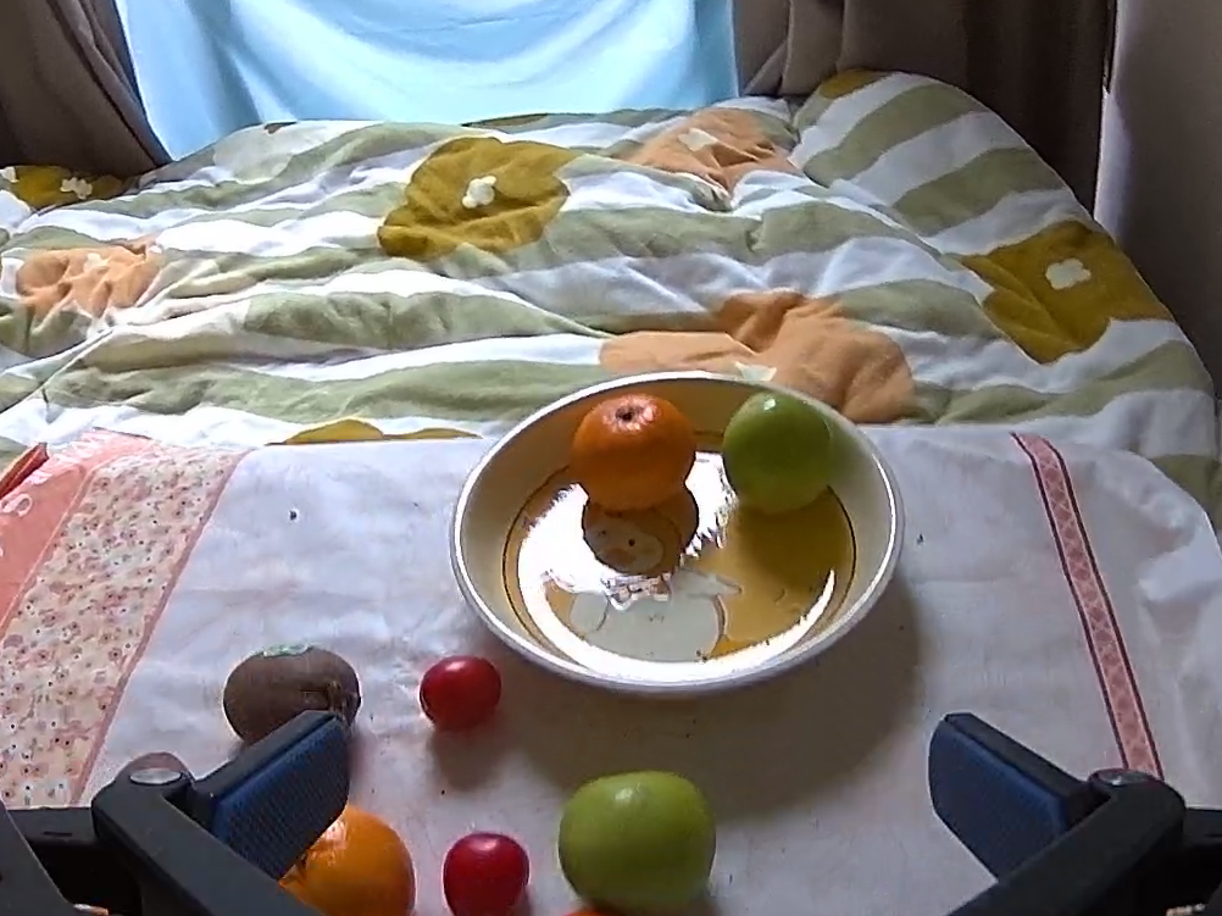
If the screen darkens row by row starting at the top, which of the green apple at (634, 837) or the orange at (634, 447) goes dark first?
the orange
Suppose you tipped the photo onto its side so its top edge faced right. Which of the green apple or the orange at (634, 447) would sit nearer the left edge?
the green apple
